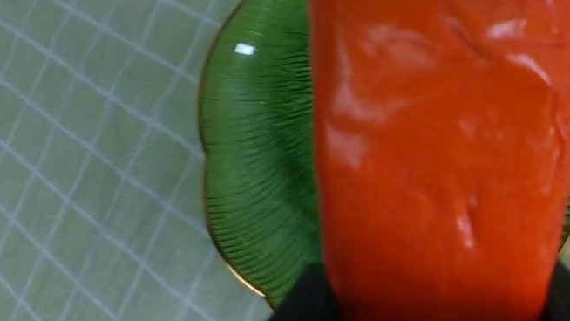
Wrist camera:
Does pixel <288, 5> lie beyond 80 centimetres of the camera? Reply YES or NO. NO
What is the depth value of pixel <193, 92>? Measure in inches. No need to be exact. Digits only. 21
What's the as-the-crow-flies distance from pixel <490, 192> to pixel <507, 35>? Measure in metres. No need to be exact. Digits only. 0.02
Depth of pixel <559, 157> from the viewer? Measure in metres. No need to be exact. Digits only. 0.09
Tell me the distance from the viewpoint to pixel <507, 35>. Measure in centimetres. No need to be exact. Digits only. 8
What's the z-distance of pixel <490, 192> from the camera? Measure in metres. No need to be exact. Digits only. 0.09
